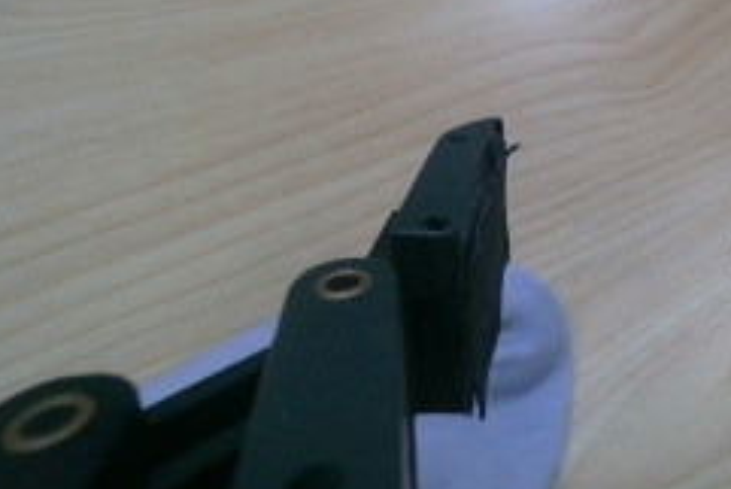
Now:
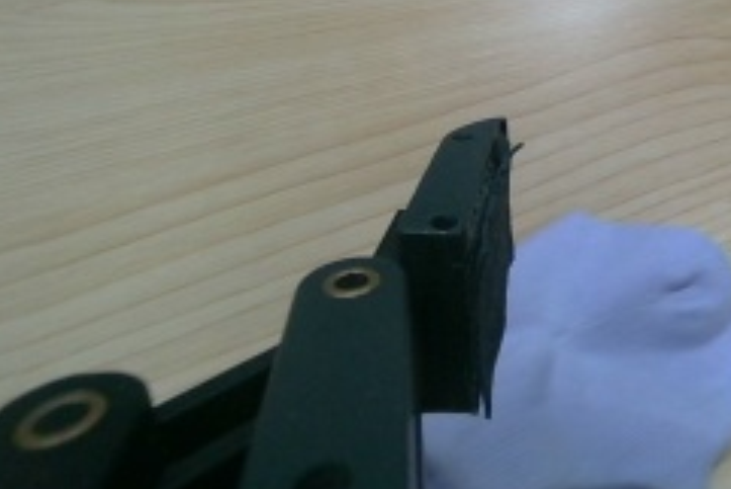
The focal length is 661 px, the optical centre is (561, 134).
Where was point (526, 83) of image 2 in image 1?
[368, 104]
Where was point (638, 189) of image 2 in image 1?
hidden
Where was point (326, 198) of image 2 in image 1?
[125, 249]
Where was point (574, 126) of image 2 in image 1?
[416, 148]
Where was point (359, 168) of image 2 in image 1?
[168, 212]
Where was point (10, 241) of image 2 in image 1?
out of view
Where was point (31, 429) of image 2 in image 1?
on the gripper
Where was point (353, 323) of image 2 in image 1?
on the gripper
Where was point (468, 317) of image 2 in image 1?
on the gripper
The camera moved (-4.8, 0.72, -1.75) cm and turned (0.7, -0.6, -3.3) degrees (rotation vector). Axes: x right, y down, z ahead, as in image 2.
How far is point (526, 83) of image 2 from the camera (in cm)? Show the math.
Match in image 1: (368, 104)
Lens distortion: small
With the camera's turn undone = (368, 104) rotated by (-0.7, 0.6, 3.3) degrees = (377, 101)
Disparity in x = 377 - 526 = -149 px
Pixels from centre = 377 - 561 = -184 px
Depth = (focal length × move right - pixels from centre × move ahead) / disparity = (661 × (-4.8) - (-184) × (-1.75)) / (-149) = (-3172.8 - 322) / (-149) = -3494.8 / (-149) = 23.5 cm
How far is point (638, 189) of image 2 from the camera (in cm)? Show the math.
Match in image 1: hidden, so can't triangulate
Depth by eye ≈ 21.0 cm
